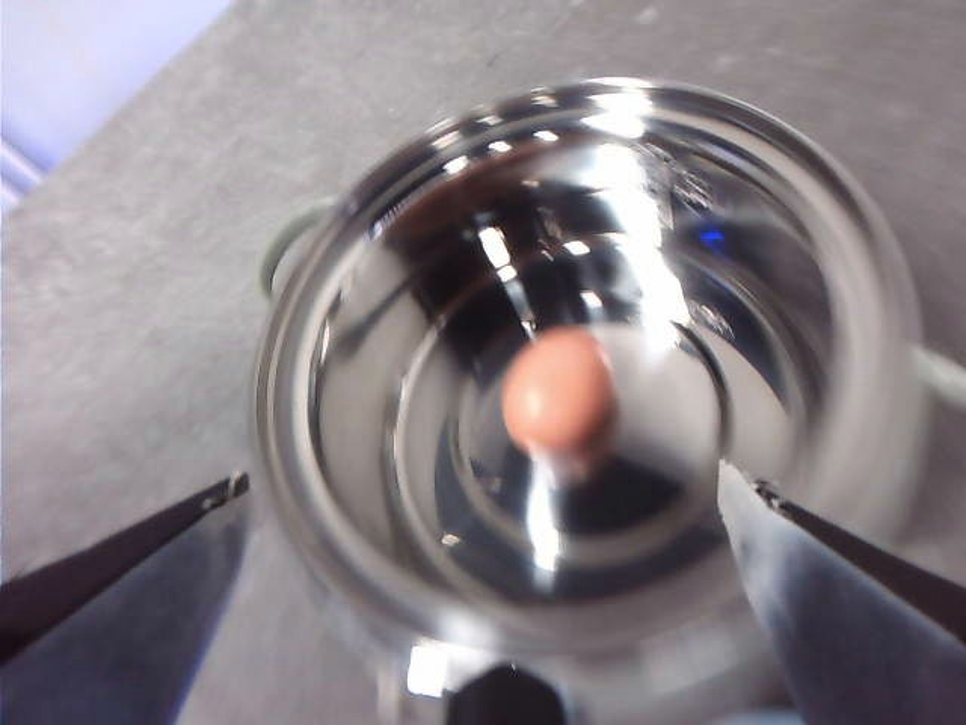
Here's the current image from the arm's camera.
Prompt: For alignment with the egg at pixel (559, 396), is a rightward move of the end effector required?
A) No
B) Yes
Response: B)

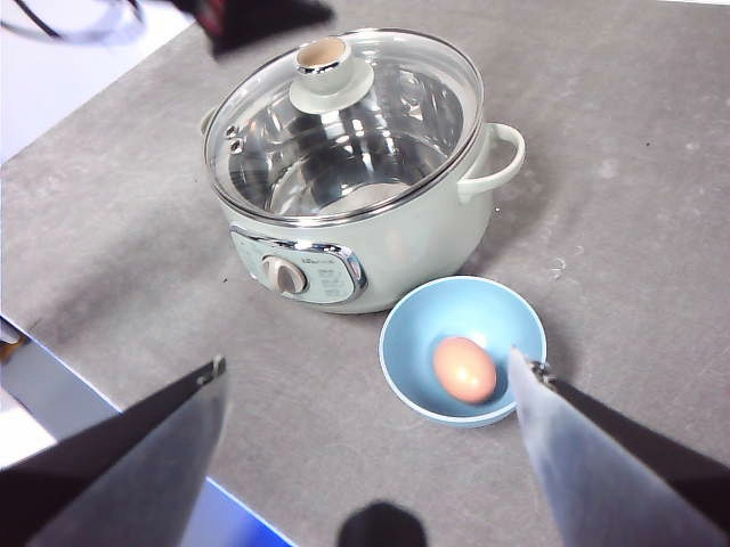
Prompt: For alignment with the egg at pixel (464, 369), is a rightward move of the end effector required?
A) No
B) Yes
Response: B)

